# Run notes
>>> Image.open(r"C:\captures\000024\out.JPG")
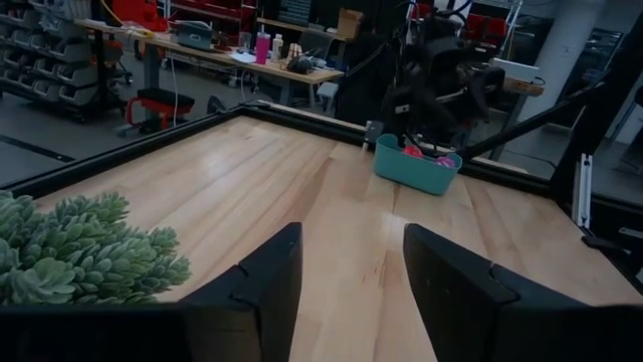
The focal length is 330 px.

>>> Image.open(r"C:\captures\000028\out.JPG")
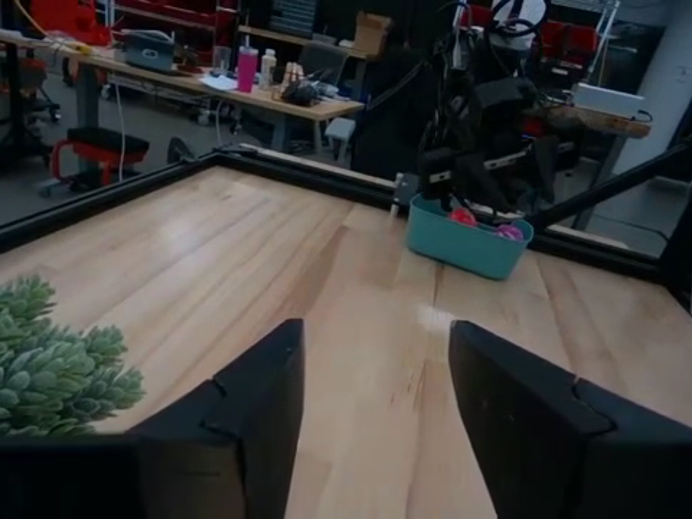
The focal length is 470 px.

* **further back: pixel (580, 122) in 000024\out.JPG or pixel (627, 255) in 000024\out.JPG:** Pixel (580, 122) in 000024\out.JPG.
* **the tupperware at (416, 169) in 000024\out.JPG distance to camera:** 22.5 inches.
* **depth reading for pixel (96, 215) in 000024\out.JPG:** 6.6 inches.
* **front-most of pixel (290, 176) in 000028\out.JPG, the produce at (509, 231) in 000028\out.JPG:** The produce at (509, 231) in 000028\out.JPG.
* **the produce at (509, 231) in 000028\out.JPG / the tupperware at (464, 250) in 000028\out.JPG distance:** 2.5 inches.
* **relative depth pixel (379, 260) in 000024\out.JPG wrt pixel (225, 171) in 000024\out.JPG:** -4.9 inches.
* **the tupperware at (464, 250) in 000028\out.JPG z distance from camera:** 22.9 inches.
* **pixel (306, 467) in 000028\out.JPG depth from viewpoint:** 10.8 inches.
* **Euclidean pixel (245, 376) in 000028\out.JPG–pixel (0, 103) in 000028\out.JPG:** 133.9 inches.
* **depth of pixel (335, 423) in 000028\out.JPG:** 12.3 inches.
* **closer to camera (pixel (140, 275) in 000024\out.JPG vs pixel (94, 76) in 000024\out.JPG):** Pixel (140, 275) in 000024\out.JPG.
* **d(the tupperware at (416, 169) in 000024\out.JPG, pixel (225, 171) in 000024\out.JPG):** 12.7 inches.
